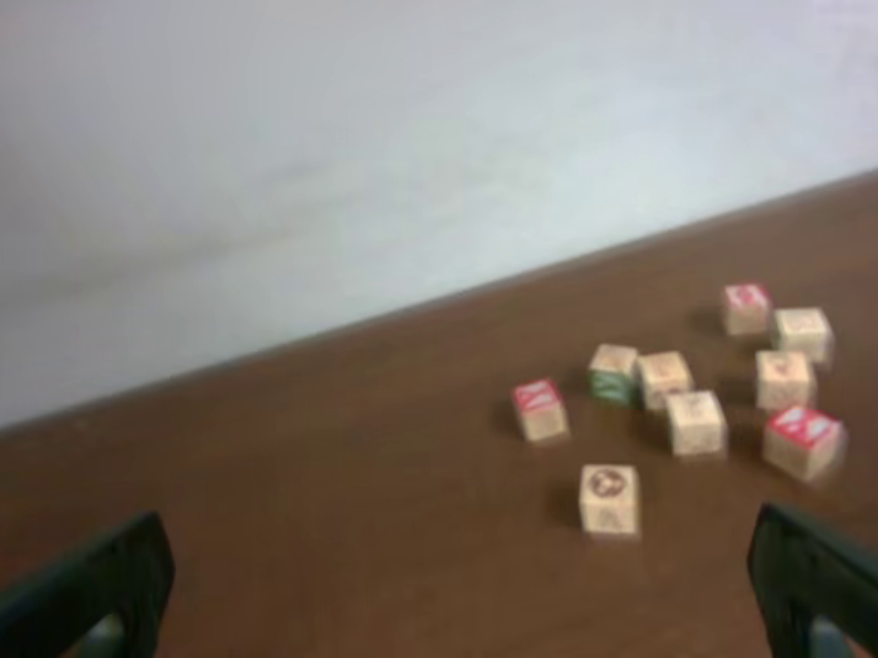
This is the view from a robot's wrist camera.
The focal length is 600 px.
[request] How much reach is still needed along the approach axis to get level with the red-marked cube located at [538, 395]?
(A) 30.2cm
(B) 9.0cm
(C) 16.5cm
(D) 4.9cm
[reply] A
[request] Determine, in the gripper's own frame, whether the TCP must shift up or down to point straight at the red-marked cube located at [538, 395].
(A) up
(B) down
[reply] B
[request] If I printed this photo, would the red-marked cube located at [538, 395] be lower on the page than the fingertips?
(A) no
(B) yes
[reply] A
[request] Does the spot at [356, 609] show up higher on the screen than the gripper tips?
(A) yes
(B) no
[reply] B
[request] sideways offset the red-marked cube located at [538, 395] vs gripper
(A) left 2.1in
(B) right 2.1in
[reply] B
